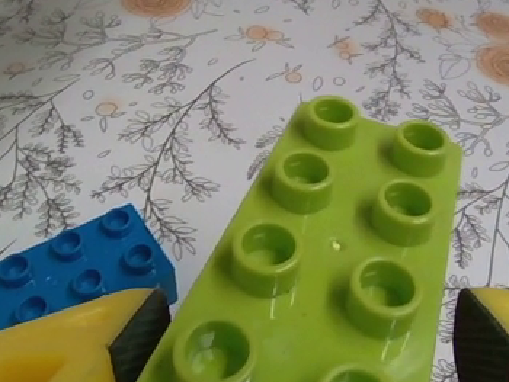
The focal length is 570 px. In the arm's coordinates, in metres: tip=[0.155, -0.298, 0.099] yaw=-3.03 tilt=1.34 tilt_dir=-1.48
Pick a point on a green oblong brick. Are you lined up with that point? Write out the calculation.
Green oblong brick: at (333, 253)
Going straight down, the gripper lands at: (312, 315)
Gap right in the picture ≈ 0.002 m
Gap up in the picture ≈ -0.001 m
Picture right, in the arm's axes = (cos(yaw), sin(yaw)) = (cos(-3.03), sin(-3.03)) = (-0.994, -0.111)
Picture up, in the arm's axes = (-sin(yaw), cos(yaw)) = (0.111, -0.994)
Move = gap right × picture right + gap up × picture up = 0.002 × (-0.994, -0.111) + (-0.001) × (0.111, -0.994) = (-0.002, 0.001) m
New position = tip + move = (0.155, -0.298) + (-0.002, 0.001) = (0.153, -0.297) m
Distance to move = √((-0.002)² + 0.001²) = 0.002 m
Lined up (within 0.02 m)? 0.002 < 0.02, so yes
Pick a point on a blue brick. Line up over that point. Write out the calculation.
Blue brick: at (50, 267)
Going straight down, the gripper lands at: (312, 315)
Gap right in the picture ≈ -0.075 m
Gap up in the picture ≈ 0.051 m
Picture right, in the arm's axes = (cos(yaw), sin(yaw)) = (cos(-3.03), sin(-3.03)) = (-0.994, -0.111)
Picture up, in the arm's axes = (-sin(yaw), cos(yaw)) = (0.111, -0.994)
Move = gap right × picture right + gap up × picture up = -0.075 × (-0.994, -0.111) + 0.051 × (0.111, -0.994) = (0.080, -0.042) m
New position = tip + move = (0.155, -0.298) + (0.080, -0.042) = (0.235, -0.340) m
Distance to move = √(0.080² + (-0.042)²) = 0.090 m
Already lined up (within 0.02 m)? 0.090 ≥ 0.02, so no
